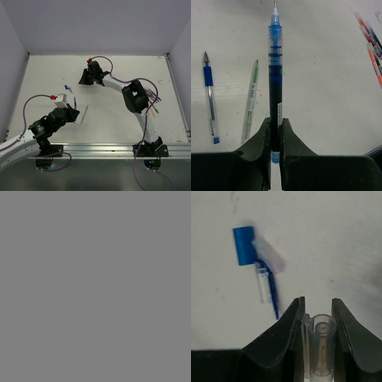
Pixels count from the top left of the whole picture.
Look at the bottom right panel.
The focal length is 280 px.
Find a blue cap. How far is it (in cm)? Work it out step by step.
Location: (243, 245)
Endpoints: (242, 226), (249, 265)
Span in pixels = √((249 − 242)² + (265 − 226)²) = 40 px
Actual span ≈ 3.1 cm
Distance = focal length × actual span / span in pixels = 280 × 3.1 / 40 = 21.7 cm
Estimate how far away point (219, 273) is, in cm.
27.0
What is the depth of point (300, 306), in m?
0.125
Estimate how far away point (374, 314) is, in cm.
17.3
